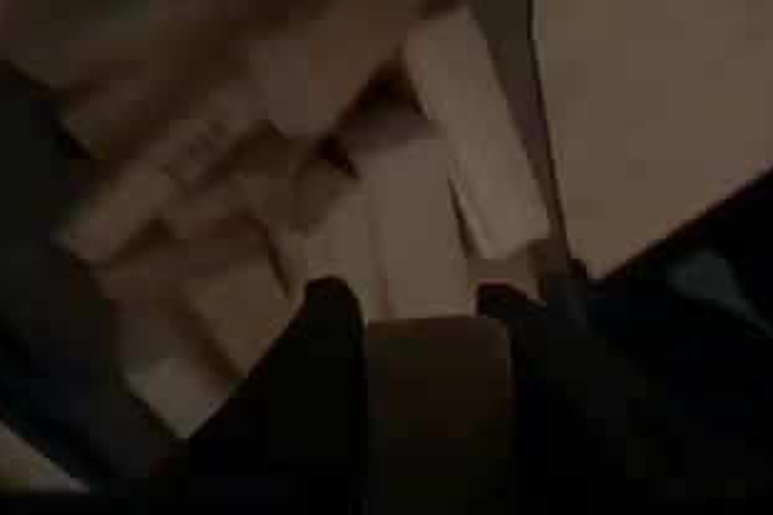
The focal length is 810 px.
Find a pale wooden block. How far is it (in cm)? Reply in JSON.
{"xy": [451, 68], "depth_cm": 21.0}
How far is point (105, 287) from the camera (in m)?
0.229
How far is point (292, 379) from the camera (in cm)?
7.3
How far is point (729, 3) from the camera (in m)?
0.292
